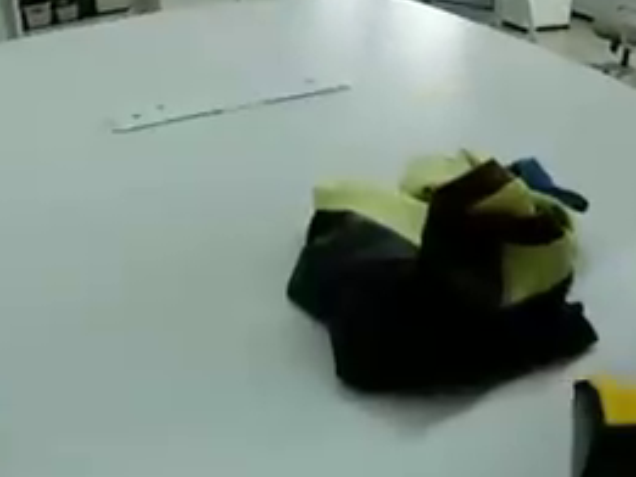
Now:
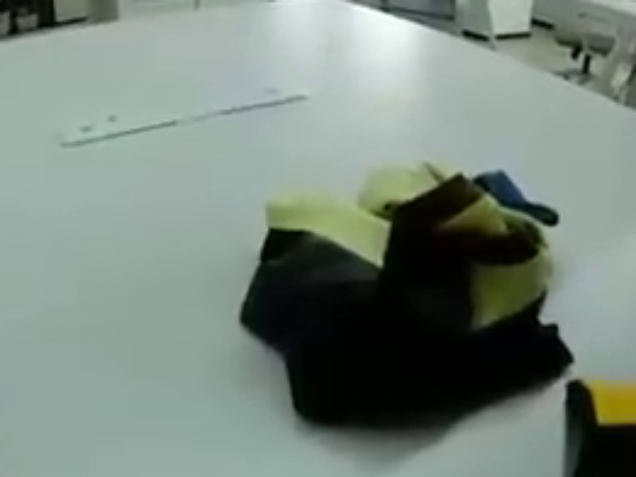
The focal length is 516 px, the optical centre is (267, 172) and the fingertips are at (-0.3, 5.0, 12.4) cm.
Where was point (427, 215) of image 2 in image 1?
[462, 197]
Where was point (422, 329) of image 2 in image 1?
[456, 305]
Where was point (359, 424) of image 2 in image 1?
[398, 392]
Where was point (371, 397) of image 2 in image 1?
[408, 369]
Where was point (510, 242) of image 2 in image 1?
[538, 223]
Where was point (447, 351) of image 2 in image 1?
[478, 326]
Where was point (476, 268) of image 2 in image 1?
[506, 248]
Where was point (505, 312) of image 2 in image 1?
[534, 290]
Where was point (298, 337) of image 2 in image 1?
[340, 313]
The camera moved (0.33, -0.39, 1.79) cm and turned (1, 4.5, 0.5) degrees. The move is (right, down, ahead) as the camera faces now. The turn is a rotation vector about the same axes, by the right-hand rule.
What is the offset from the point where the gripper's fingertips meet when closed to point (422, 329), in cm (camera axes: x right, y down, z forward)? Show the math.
In image 1: (456, 305)
Lens distortion: significant, but it mostly cancels in the depth
Corrected for the turn = (456, 305) rotated by (-1, -4.5, -0.5) degrees = (413, 310)
Shift in y = 310 - 329 = -19 px
Pixels from centre = 310 - 172 = 138 px
Depth = (focal length × move down - pixels from centre × move ahead) / shift = (516 × (-0.39) - 138 × 1.79) / (-19) = (-201.24 - 247.02) / (-19) = -448.26 / (-19) = 23.6 cm
Right of the camera ≈ 7.6 cm
Down from the camera ≈ 7.7 cm
From the fingertips = (right, down, depth) - fingertips = (7.6, 7.7, 23.6) - (-0.3, 5.0, 12.4) = (7.9, 2.7, 11.2) cm
Between the fingers? no
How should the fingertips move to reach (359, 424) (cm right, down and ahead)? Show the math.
In image 1: (398, 392)
Lens distortion: too large to triangulate
Depth ≈ 23.3 cm
Right of the camera ≈ 4.6 cm
Down from the camera ≈ 12.7 cm
From the fingertips = (right, down, depth) - fingertips = (4.6, 12.7, 23.3) - (-0.3, 5.0, 12.4) = (4.9, 7.7, 10.9) cm
Between the fingers? no
